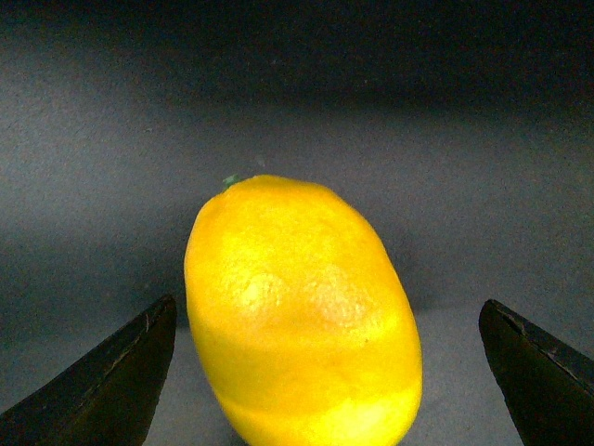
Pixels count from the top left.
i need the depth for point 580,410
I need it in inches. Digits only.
2.7

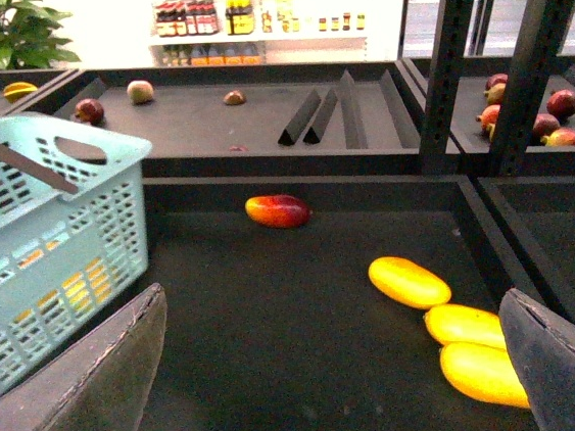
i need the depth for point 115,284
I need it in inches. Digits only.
23.4

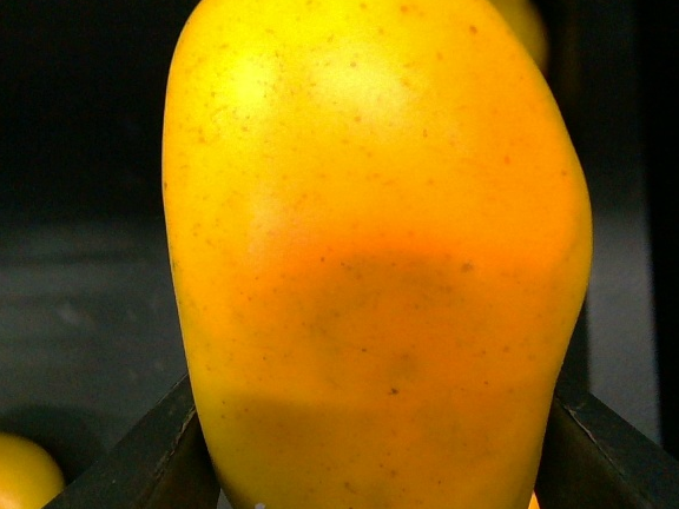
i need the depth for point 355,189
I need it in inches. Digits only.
2.3

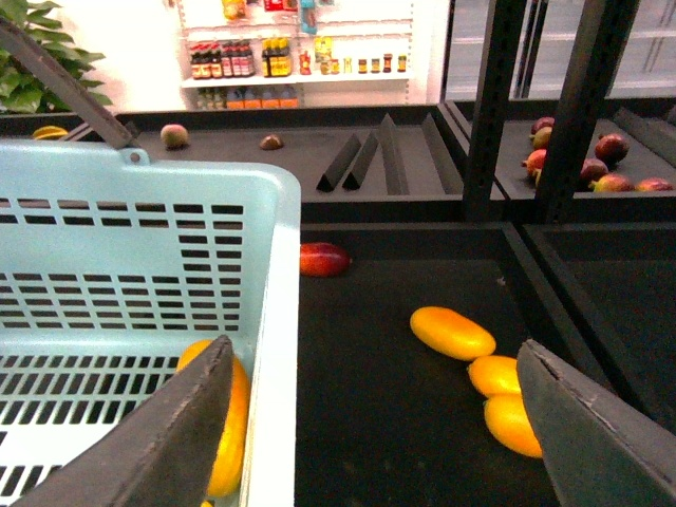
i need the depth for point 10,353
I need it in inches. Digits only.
16.2

